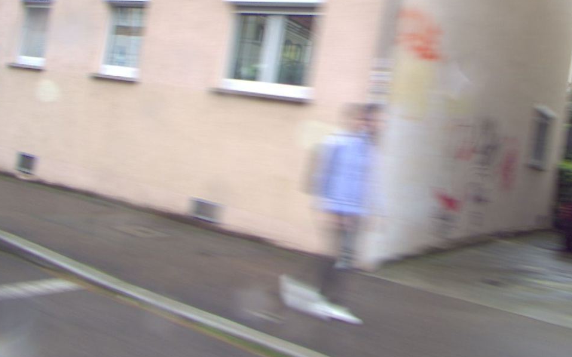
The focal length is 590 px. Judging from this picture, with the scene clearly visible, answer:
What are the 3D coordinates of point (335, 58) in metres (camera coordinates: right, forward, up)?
(0.64, 7.48, 1.49)

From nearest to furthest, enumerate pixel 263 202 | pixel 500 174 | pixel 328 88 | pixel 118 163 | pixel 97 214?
pixel 328 88 → pixel 263 202 → pixel 97 214 → pixel 118 163 → pixel 500 174

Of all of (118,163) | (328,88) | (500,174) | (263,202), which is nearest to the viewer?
(328,88)

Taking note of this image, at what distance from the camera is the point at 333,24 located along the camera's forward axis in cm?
746

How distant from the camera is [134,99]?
31.9 feet

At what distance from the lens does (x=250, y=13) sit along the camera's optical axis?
8444 millimetres

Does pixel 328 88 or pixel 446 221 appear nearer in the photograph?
pixel 328 88

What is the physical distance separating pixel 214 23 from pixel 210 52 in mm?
414

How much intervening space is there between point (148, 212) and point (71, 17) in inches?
159

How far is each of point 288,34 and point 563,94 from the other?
9088 mm

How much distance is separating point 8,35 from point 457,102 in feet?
28.9

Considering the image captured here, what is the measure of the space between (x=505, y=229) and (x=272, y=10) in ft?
22.0

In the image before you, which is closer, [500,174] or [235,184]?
[235,184]

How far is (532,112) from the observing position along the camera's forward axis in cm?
1214

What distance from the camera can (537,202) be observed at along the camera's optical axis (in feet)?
44.7

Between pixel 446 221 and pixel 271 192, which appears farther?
pixel 446 221

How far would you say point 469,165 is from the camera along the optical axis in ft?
31.2

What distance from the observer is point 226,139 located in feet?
27.8

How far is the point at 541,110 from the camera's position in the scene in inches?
496

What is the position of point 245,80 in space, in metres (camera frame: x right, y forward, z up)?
(-0.59, 8.88, 1.41)

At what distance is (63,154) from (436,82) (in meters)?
6.59

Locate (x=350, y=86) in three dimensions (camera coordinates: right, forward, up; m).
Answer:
(0.81, 7.32, 1.11)

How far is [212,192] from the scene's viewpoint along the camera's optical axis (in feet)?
28.1
